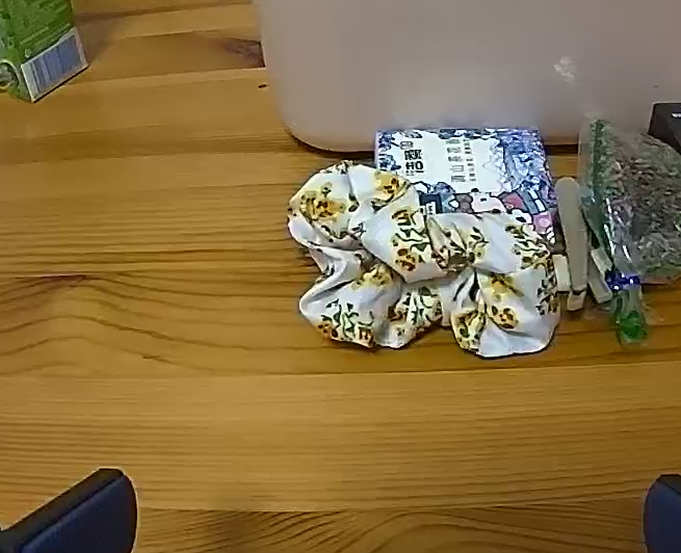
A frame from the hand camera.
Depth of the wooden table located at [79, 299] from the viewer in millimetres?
276

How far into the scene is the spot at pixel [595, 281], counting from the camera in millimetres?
244

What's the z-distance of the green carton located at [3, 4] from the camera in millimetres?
342

